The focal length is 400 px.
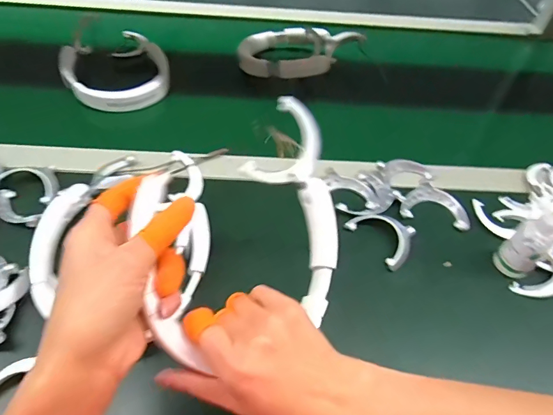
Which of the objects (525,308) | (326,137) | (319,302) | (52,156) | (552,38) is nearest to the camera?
(319,302)

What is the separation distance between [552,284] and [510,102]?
60.3 centimetres

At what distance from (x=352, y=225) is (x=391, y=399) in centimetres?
22.8

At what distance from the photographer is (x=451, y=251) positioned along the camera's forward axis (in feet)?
1.457

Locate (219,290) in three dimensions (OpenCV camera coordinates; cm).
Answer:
(-5.9, 8.6, 41.8)

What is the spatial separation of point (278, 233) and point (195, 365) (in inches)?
8.12

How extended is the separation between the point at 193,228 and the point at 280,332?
195 millimetres

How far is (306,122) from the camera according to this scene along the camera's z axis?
0.331 meters

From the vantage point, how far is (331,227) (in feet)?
1.075

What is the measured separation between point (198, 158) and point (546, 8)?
30.65 inches

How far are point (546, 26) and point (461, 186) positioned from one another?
1.785 ft

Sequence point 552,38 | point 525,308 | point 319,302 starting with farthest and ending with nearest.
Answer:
point 552,38, point 525,308, point 319,302

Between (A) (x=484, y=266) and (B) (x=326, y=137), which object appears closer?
(A) (x=484, y=266)

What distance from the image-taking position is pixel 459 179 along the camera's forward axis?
1.733 feet

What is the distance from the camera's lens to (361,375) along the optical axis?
257 millimetres

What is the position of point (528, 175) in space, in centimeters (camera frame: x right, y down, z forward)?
(32.9, -4.2, 52.6)

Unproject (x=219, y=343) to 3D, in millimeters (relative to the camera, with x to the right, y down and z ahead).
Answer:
(-33, 78, 232)

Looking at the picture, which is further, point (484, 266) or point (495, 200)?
point (495, 200)

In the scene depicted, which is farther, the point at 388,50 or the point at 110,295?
the point at 388,50

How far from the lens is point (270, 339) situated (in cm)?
23.6

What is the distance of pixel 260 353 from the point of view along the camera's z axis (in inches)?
9.07

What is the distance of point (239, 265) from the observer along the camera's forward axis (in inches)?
16.91

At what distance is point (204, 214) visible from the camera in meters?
0.409
